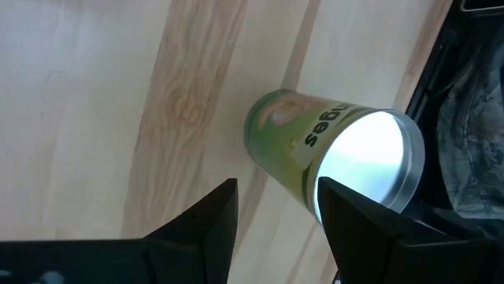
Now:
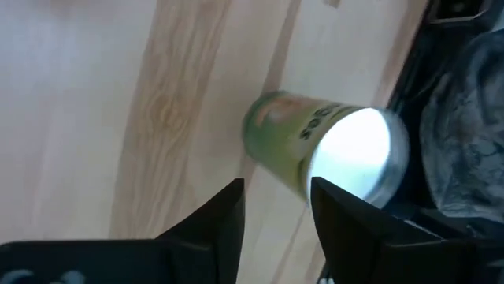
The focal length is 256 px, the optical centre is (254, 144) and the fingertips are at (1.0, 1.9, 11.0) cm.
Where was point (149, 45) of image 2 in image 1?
[165, 37]
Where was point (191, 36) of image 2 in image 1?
[209, 27]
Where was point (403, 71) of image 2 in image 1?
[428, 64]
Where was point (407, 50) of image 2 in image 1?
[433, 42]
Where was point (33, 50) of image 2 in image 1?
[41, 46]
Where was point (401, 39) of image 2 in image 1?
[427, 32]
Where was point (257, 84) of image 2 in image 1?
[275, 80]
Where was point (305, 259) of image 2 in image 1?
[320, 263]
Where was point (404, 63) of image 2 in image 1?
[429, 56]
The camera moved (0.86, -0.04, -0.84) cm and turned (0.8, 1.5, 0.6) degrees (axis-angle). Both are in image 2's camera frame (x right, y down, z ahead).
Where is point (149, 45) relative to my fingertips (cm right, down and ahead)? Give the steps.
Match in image 1: (165, 37)
Lens distortion: small
Corrected for the turn = (165, 37) rotated by (-0.8, -1.5, -0.6) degrees = (157, 41)
Disparity in x = 157 − 149 = 8 px, too small to triangulate
Estimated depth ≈ 17.1 cm
Right of the camera = (x − centre x) × depth ÷ focal length = (149 − 254) × 17.1 ÷ 256 = -7.0 cm
Down from the camera = (y − centre y) × depth ÷ focal length = (45 − 144) × 17.1 ÷ 256 = -6.6 cm
Offset = (right, down, depth) − fingertips = (-7.0, -6.6, 17.1) − (1.0, 1.9, 11.0) = (-8.0, -8.5, 6.1) cm
Between the fingers? no
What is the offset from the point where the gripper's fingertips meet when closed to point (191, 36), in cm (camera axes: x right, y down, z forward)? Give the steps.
Match in image 1: (209, 27)
Lens distortion: small
Corrected for the turn = (209, 27) rotated by (-0.8, -1.5, -0.6) degrees = (201, 31)
Disparity in x = 201 − 191 = 10 px
Pixels from centre = 201 − 254 = -53 px
Depth = (focal length × move right − pixels from centre × move ahead) ÷ disparity = (256 × 0.86 − (-53) × (-0.84)) ÷ 10 = (220.16 − 44.52) ÷ 10 = 175.64 ÷ 10 = 17.6 cm
Right of the camera = (x − centre x) × depth ÷ focal length = (191 − 254) × 17.6 ÷ 256 = -4.3 cm
Down from the camera = (y − centre y) × depth ÷ focal length = (36 − 144) × 17.6 ÷ 256 = -7.4 cm
Offset = (right, down, depth) − fingertips = (-4.3, -7.4, 17.6) − (1.0, 1.9, 11.0) = (-5.3, -9.3, 6.6) cm
Between the fingers? no
